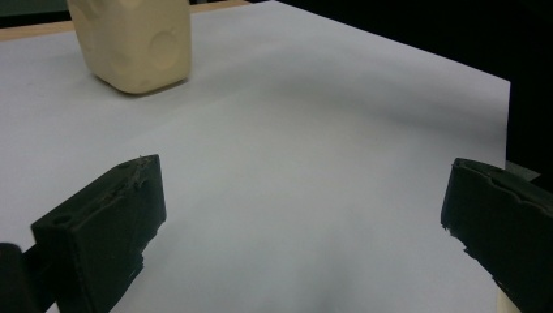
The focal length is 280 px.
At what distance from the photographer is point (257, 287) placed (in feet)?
0.49

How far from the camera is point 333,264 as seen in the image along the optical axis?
168mm

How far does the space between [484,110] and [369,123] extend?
193 millimetres

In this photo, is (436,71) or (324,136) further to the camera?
(436,71)

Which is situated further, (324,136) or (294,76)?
(294,76)

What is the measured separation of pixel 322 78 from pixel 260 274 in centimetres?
27.4

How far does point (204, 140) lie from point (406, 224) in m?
0.17

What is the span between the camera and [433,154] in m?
0.27

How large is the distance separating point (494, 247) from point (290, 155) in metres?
0.17

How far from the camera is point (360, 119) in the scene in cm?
30.1

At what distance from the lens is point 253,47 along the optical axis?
1.344 feet

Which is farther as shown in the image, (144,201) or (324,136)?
(324,136)

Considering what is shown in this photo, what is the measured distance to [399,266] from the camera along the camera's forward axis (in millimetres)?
173

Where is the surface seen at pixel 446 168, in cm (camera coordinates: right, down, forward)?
(15.6, 1.1, 25.8)

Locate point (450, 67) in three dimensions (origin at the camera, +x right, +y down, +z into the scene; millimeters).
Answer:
(298, -154, 482)

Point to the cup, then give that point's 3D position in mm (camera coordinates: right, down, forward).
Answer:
[133, 42], at (-117, -94, 231)

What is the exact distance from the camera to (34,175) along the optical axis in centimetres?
18.2

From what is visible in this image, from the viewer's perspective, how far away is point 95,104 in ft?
0.82
